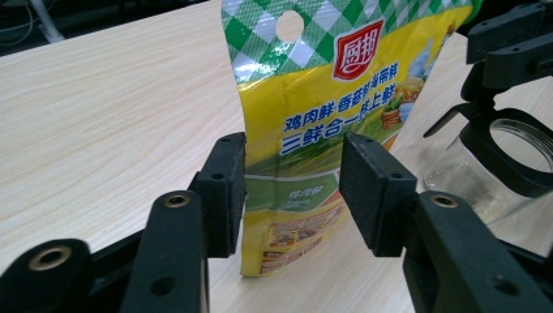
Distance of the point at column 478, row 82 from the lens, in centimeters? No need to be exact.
23

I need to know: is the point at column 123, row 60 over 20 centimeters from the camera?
yes

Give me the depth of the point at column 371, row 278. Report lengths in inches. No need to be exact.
9

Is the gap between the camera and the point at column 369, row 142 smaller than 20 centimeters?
yes

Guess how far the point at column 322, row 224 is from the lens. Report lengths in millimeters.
199

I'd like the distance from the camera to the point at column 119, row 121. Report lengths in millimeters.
300

